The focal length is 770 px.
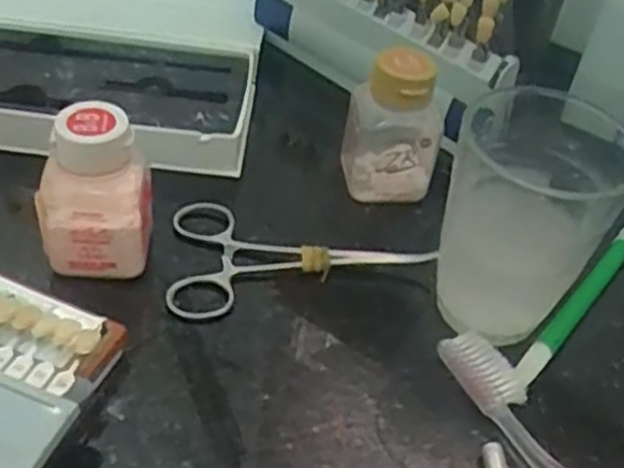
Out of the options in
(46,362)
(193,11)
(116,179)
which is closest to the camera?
(46,362)

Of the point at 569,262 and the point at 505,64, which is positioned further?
the point at 505,64

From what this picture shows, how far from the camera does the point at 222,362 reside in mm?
312

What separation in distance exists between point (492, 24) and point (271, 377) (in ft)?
0.68

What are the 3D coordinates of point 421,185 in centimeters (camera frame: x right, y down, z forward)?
(5.5, -2.4, 38.9)

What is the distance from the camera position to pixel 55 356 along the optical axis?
10.81 inches

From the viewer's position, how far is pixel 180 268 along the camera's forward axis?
1.136ft

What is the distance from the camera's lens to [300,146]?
53.2 centimetres

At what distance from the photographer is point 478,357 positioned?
0.32m

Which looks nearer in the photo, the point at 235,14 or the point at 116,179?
the point at 116,179

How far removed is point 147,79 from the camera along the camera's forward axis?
416 mm

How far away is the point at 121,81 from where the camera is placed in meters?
0.41

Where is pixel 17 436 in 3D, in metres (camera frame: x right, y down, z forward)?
(-0.094, 0.065, 0.245)

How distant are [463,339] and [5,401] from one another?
0.18m

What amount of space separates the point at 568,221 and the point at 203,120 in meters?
0.18

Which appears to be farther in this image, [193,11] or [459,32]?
[193,11]

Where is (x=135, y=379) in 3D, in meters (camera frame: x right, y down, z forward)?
(-0.070, 0.057, 0.303)

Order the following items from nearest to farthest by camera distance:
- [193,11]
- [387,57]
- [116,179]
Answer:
[116,179] → [387,57] → [193,11]

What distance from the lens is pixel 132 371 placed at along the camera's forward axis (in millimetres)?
307

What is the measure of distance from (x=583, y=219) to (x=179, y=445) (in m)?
0.18

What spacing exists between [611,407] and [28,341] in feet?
0.75

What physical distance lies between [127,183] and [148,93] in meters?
0.10

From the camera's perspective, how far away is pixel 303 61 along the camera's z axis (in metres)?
0.49
